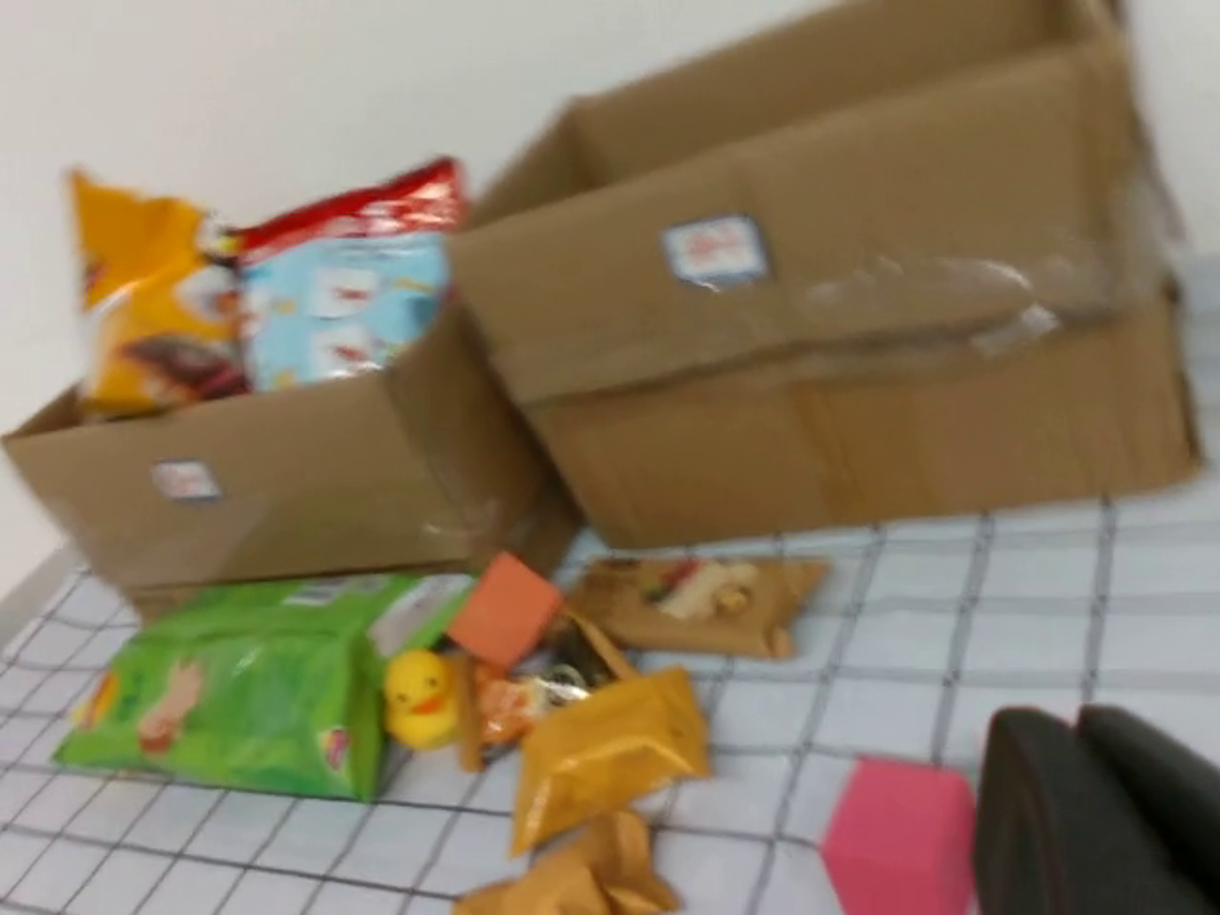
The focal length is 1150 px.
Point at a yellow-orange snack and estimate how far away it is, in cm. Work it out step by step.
Position in the image: (612, 748)
Edge pixels: (519, 787), (699, 713)
Span in pixels = sqrt((699 - 519)^2 + (787 - 713)^2) = 195 px
Physical span: about 7.6 cm
Depth = focal length * physical span / span in pixels = 1150 * 7.6 / 195 = 44.8 cm
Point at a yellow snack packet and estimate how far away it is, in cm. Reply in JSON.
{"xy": [159, 258], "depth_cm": 69.3}
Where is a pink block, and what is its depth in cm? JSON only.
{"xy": [896, 849], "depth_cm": 34.7}
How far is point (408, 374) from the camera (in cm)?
51.8
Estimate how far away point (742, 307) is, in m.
0.469
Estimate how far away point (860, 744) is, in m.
0.432
